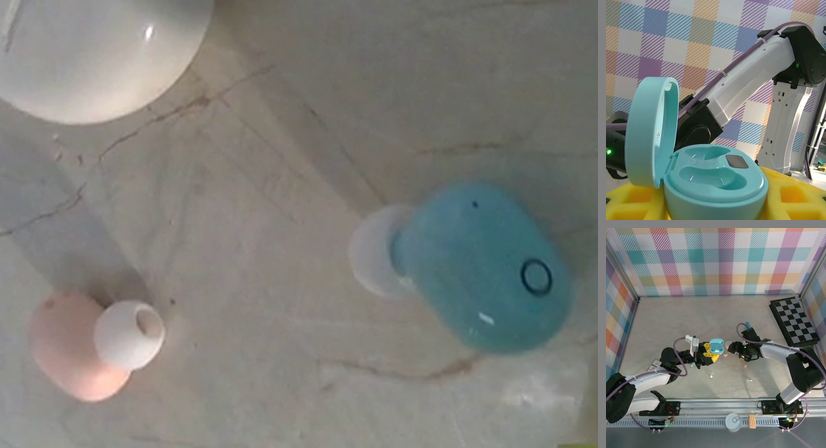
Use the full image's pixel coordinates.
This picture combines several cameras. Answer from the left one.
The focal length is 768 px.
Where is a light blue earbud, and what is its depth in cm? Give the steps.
Position in the image: (476, 267)
Edges: (438, 315), (507, 195)
Size in pixels = sqrt((507 - 438)^2 + (315 - 195)^2) = 138 px
Actual size ≈ 1.6 cm
Depth = focal length * actual size / size in pixels = 768 * 1.6 / 138 = 8.9 cm
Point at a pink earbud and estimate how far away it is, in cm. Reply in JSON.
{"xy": [90, 345], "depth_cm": 13.8}
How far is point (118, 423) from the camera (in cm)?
15.5
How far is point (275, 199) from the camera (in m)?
0.12
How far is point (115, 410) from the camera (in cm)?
15.4
